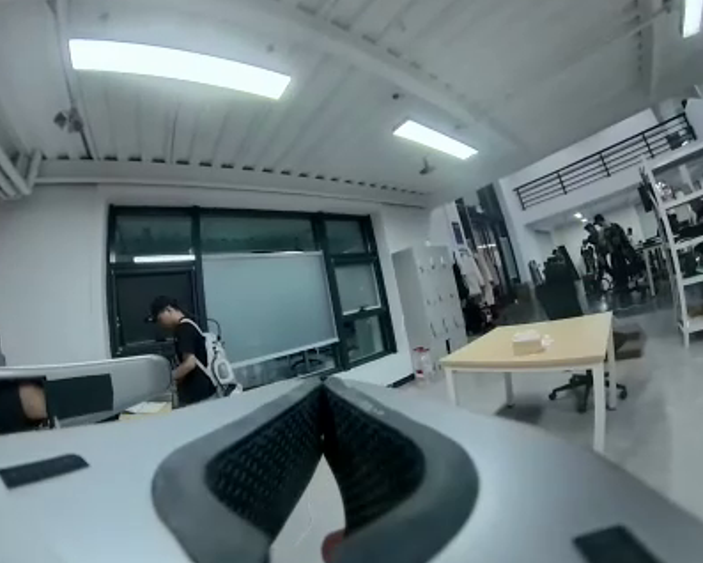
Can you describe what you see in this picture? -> Past the gripper's dark textured fingers is an indoor workspace with a light wooden table, a person with a white pack on their back by a dark-framed window, lockers, shelving and a railed upper level.
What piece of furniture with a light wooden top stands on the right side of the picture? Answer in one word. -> Table
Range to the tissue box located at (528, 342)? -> Roughly 140 cm.
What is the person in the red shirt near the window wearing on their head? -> The person near the window is wearing a black shirt, not a red one, and has a dark cap on.
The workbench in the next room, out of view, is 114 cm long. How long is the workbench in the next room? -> 114 cm
